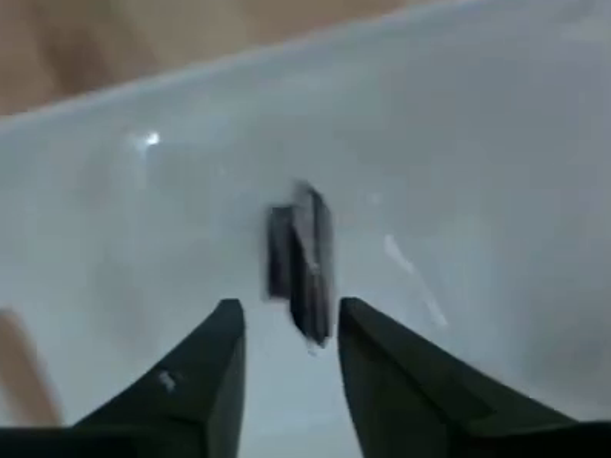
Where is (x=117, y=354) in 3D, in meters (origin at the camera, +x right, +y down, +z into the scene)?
(-0.072, 0.048, 0.184)

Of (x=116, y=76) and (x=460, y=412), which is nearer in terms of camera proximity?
(x=460, y=412)

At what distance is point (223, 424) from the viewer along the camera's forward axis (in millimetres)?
71

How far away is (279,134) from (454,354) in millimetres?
104

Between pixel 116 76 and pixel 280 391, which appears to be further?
pixel 280 391

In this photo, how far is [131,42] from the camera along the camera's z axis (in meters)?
0.159

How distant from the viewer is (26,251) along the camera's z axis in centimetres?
17.3

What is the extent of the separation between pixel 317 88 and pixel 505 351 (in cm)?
11.7

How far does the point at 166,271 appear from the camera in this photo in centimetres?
17.4

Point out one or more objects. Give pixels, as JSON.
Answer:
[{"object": "dark candy bar", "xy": [300, 265]}]

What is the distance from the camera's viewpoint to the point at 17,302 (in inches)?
7.00

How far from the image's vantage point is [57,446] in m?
0.033

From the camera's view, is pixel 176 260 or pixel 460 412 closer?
pixel 460 412

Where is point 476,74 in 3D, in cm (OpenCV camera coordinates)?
(5.3, -4.9, 16.5)

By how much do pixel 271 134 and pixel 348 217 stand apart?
0.124 feet

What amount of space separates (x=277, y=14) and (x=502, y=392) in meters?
0.133

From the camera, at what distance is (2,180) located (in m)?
0.167

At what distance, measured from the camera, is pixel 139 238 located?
0.562 ft
